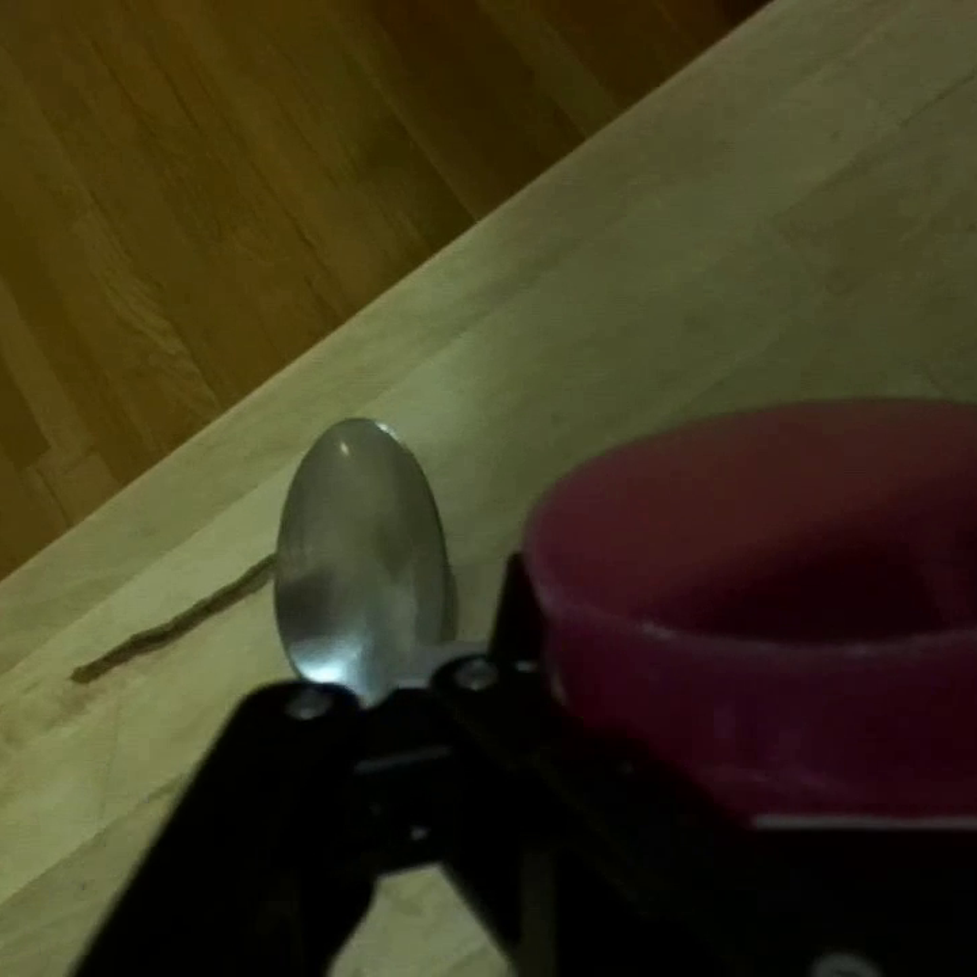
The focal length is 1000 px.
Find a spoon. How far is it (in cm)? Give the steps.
Location: (362, 571)
Edge pixels: (273, 578), (444, 547)
Apparent span = sqrt((444 - 273)^2 + (578 - 547)^2) = 174 px
Real span ≈ 3.9 cm
Distance from the camera = focal length * real span / apparent span = 1000 * 3.9 / 174 = 22.4 cm
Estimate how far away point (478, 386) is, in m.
0.23
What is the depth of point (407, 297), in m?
0.24
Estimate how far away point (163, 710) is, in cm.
23.3
